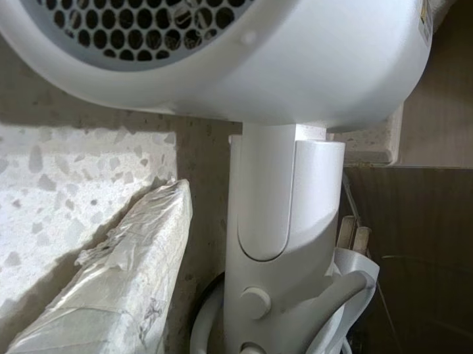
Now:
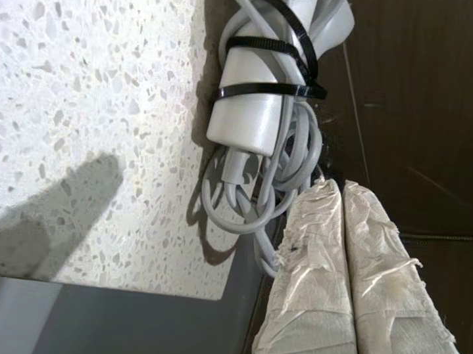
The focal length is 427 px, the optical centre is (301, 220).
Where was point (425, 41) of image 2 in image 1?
out of view
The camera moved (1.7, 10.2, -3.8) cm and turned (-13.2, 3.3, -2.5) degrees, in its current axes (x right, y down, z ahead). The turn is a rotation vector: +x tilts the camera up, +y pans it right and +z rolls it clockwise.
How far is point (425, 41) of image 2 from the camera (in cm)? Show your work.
Match in image 1: out of view, so can't triangulate
Estimated depth ≈ 39.9 cm
